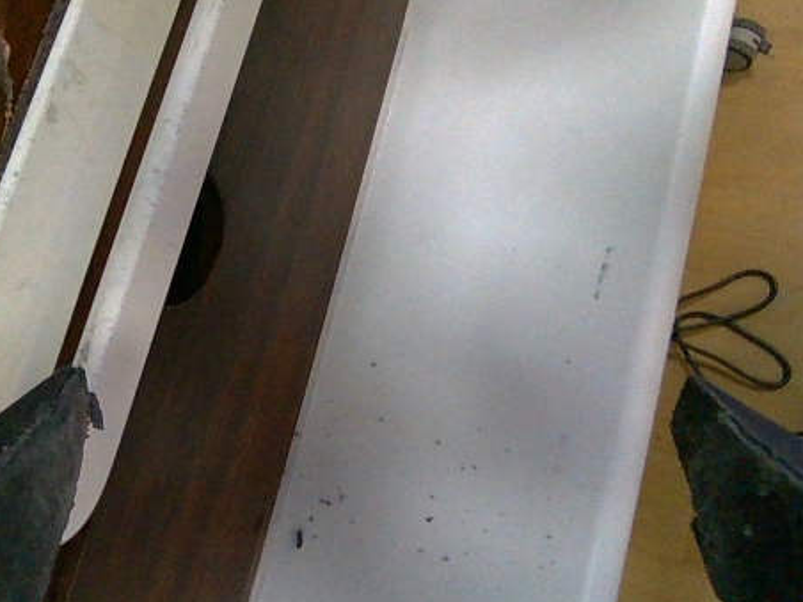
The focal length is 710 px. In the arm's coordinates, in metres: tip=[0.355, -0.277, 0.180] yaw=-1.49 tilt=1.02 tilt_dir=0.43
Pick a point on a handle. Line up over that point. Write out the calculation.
Handle: at (73, 183)
Spot straight below the gripper: (573, 496)
Error right in the image: about -0.069 m
Error up in the image: about 0.052 m
Image right, in the arm's axes = (cos(yaw), sin(yaw)) = (cos(-1.49), sin(-1.49)) = (0.081, -0.997)
Image up, in the arm's axes = (-sin(yaw), cos(yaw)) = (0.997, 0.081)
Move = error right * image right + error up * image up = -0.069 * (0.081, -0.997) + 0.052 * (0.997, 0.081) = (0.046, 0.073) m
Target = tip + move = (0.355, -0.277) + (0.046, 0.073) = (0.401, -0.204) m
Distance to move = sqrt(0.046^2 + 0.073^2) = 0.086 m
Lined up before the move (within 0.02 m)? 0.086 >= 0.02, so no
